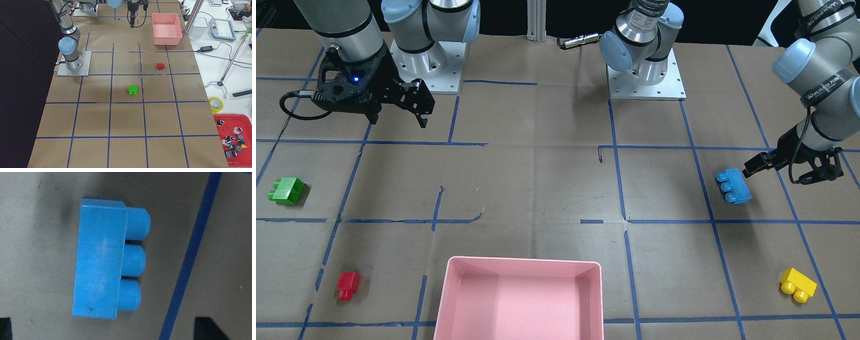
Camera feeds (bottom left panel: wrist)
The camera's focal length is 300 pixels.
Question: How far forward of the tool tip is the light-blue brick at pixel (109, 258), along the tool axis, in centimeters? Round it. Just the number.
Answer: 8

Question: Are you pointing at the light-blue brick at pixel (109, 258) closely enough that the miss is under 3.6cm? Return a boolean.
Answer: true

